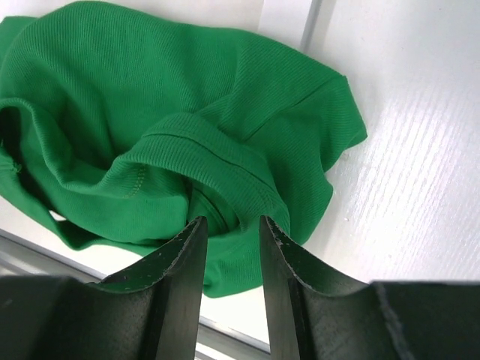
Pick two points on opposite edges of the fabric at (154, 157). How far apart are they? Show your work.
Actual size ~ 17.7 cm
Opposite edges: (123, 247), (201, 27)
Size in pixels = sqrt((201 - 123)**2 + (247 - 27)**2) = 233 px
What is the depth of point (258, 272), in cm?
20.1
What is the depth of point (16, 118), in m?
0.203
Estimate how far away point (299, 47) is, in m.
0.178
